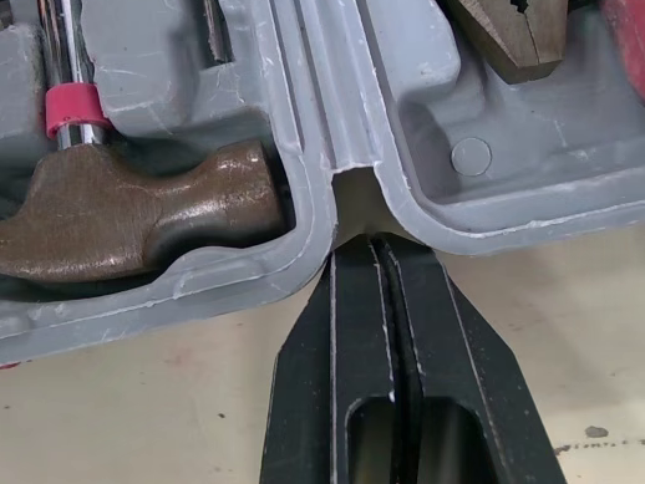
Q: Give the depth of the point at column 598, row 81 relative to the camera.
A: About 3.6 in
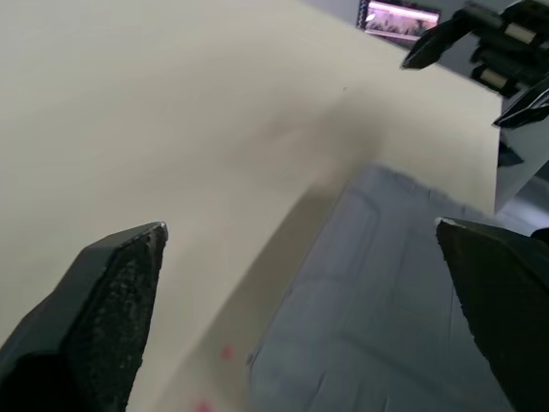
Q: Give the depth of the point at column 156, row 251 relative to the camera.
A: About 3.7 in
